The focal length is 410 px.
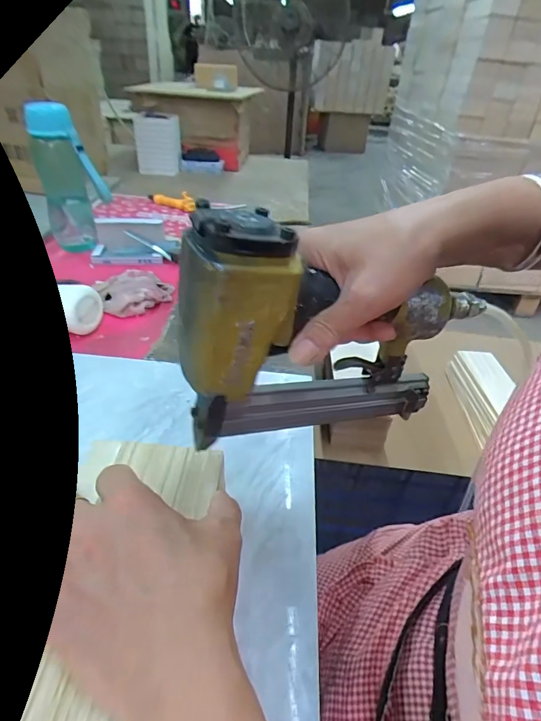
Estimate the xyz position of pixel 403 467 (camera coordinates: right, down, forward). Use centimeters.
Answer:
(24.1, 19.5, 75.0)

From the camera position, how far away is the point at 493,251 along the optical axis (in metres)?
0.269

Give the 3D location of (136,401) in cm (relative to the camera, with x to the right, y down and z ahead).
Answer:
(-14.6, 4.5, 45.1)

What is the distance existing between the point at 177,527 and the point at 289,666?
129 millimetres

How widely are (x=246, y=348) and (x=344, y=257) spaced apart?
3.23 inches

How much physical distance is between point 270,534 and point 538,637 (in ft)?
0.776

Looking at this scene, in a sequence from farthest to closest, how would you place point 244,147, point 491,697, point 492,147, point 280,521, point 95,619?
point 492,147 > point 244,147 > point 280,521 > point 95,619 > point 491,697

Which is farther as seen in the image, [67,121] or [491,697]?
[67,121]

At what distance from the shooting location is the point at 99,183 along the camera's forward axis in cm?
67.0

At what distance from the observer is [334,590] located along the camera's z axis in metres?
0.368

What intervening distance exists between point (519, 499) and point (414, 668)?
18.8cm

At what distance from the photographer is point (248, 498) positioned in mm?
365

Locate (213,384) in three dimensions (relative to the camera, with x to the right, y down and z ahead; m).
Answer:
(-0.034, 0.014, 0.245)

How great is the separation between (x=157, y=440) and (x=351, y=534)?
65.2 centimetres

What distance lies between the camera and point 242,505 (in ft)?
1.174

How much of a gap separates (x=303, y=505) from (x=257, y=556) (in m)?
0.061

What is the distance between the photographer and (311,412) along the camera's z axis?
32.3cm

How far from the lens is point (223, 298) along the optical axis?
212 mm

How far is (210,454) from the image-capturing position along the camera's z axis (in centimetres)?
31.4

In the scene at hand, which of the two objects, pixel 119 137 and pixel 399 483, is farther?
pixel 119 137

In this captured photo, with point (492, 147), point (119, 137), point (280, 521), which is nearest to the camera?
point (280, 521)

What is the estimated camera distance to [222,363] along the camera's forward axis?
23.8 centimetres
